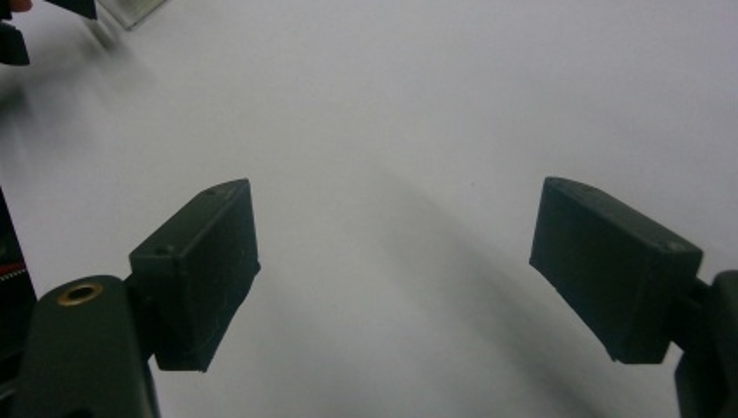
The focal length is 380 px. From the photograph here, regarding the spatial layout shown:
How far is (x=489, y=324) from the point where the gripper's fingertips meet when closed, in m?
0.05

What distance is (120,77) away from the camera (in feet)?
0.94

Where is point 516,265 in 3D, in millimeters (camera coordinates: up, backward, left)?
(-21, -137, -54)

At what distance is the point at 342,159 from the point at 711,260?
143mm

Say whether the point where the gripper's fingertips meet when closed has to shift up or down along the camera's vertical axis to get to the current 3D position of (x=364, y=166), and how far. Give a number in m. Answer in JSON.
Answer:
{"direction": "up", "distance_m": 0.026}

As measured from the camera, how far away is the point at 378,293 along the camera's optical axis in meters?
0.15

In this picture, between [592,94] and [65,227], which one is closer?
[592,94]

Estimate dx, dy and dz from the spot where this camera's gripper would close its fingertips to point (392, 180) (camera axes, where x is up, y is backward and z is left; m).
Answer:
(0.019, -0.057, -0.002)

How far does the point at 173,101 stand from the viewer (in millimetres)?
251

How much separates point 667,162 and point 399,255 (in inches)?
4.11

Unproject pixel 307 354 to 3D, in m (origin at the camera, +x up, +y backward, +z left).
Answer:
(-0.056, -0.144, 0.023)

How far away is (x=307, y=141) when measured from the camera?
196mm

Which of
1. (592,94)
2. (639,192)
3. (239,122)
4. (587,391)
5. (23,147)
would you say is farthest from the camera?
(23,147)

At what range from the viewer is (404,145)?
0.18 meters

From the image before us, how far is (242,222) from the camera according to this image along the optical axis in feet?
0.31

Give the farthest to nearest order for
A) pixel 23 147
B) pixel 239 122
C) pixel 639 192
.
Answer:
1. pixel 23 147
2. pixel 239 122
3. pixel 639 192

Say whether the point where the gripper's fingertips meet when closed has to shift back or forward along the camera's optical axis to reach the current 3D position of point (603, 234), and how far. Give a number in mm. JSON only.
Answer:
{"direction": "back", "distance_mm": 35}

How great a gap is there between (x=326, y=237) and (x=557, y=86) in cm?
12.2

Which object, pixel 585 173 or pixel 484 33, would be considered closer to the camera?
pixel 585 173

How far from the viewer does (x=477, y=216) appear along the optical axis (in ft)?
0.49

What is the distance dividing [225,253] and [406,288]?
0.08 m

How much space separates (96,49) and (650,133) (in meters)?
0.40

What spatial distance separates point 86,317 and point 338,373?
0.09 metres

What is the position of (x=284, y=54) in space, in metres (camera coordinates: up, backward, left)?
(0.096, -0.237, 0.053)

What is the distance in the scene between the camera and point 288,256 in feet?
0.55

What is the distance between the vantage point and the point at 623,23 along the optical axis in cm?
17.1
